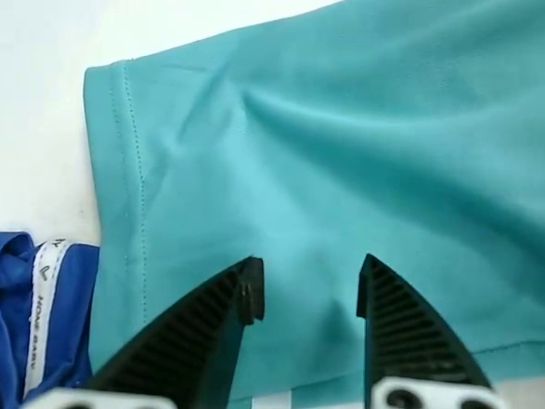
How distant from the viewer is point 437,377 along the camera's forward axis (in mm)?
79

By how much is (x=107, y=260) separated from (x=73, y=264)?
0.045ft

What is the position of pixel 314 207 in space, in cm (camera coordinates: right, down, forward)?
(1.7, 0.1, 16.5)

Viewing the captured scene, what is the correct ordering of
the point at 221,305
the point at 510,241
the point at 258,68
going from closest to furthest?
1. the point at 221,305
2. the point at 510,241
3. the point at 258,68

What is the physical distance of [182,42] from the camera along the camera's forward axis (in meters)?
0.20

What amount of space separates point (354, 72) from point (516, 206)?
0.265 feet

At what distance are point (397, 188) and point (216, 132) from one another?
0.260 feet

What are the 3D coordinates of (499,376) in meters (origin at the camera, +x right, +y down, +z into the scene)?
(0.074, 0.056, 0.135)

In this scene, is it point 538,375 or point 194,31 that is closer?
point 538,375

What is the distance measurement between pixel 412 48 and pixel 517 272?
95 mm

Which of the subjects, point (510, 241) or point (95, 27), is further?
point (95, 27)

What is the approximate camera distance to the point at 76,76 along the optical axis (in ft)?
0.70

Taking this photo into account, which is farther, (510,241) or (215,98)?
(215,98)

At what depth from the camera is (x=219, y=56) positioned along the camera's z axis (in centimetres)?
19.0

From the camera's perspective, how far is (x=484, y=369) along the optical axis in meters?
0.14

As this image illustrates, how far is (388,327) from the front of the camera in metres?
0.10

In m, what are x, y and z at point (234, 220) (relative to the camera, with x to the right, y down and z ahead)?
(-0.015, 0.007, 0.169)

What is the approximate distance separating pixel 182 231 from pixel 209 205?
0.59 inches

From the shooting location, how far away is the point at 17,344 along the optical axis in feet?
0.56

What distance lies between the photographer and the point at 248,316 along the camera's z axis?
4.73 inches

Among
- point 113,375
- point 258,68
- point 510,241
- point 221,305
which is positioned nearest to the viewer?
point 113,375

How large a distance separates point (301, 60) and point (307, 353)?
11.9 cm

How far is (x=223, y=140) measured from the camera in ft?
0.59
